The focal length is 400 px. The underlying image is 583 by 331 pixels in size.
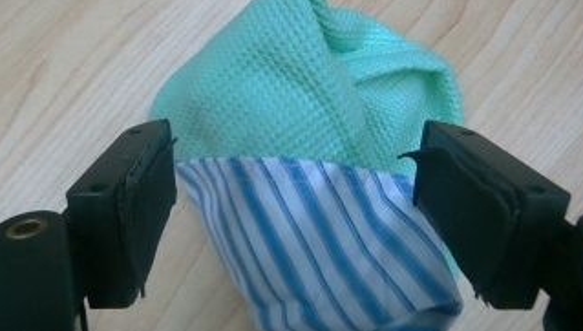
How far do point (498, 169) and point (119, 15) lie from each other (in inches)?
6.55

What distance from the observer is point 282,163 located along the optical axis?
4.69 inches

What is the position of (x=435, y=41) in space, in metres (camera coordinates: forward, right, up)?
(0.176, 0.063, 0.055)

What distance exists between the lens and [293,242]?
4.59 inches

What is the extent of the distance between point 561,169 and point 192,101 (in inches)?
5.95

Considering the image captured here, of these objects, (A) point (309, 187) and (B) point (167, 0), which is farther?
(B) point (167, 0)

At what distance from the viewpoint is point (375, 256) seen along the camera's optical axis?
0.111m

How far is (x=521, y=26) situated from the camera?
7.02 inches

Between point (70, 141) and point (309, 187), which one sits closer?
point (309, 187)

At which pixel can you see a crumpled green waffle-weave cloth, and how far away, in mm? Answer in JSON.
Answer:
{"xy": [309, 79], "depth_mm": 120}

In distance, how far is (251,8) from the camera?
0.419 feet

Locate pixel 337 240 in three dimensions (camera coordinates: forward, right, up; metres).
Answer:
(0.115, 0.013, -0.021)

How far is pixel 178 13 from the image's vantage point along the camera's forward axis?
17.5 centimetres

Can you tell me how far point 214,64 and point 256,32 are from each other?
17 millimetres

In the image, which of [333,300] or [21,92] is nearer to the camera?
[333,300]

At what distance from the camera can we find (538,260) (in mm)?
76

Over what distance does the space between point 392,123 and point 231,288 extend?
0.090m

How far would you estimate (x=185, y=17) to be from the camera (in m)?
0.175
